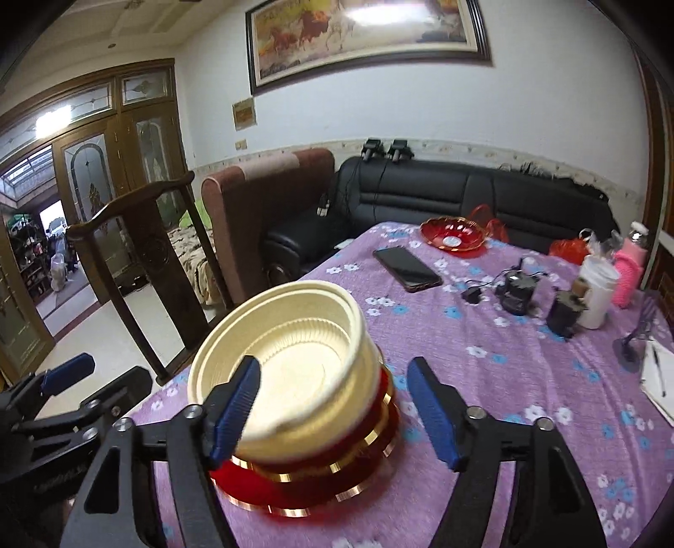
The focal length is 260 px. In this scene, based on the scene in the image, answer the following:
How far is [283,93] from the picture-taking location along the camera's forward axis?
1.606 meters

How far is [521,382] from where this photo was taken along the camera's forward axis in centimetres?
24.2

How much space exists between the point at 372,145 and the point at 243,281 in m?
1.153

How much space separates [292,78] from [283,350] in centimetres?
215.2

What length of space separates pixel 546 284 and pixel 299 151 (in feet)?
5.136

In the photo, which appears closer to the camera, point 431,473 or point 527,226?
point 431,473

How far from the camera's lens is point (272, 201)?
4.448ft

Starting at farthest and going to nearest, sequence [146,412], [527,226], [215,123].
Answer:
[215,123], [527,226], [146,412]

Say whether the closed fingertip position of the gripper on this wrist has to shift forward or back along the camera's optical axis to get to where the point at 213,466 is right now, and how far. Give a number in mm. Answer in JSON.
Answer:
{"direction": "back", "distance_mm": 70}

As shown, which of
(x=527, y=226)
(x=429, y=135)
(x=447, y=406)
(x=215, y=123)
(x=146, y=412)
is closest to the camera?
(x=447, y=406)

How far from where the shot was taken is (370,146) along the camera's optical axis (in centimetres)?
144.1

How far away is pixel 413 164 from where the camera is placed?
134.8 centimetres

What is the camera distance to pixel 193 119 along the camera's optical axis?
2188 millimetres

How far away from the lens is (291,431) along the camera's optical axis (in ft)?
0.389

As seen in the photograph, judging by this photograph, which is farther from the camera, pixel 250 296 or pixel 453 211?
pixel 250 296

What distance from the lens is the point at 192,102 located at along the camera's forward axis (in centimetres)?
205.8

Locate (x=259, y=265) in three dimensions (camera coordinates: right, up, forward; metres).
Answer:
(-0.417, 0.151, 1.437)

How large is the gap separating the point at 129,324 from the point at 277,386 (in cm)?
57.9

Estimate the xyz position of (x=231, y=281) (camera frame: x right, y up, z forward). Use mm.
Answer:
(-575, 57, 1408)

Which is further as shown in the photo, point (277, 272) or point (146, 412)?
point (277, 272)

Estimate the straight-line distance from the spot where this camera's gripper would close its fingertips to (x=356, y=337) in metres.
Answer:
0.024

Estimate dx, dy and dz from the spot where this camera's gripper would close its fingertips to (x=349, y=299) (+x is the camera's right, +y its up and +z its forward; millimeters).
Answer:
(10, 31, 48)

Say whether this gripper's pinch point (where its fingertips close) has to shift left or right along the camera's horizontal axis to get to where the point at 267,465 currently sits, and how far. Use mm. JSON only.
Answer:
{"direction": "left", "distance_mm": 46}

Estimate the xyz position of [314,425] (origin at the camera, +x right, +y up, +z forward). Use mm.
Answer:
(-9, -72, 128)

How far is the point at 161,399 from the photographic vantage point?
260 millimetres

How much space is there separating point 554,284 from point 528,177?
43.27 inches

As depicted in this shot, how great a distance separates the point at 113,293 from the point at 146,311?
1712mm
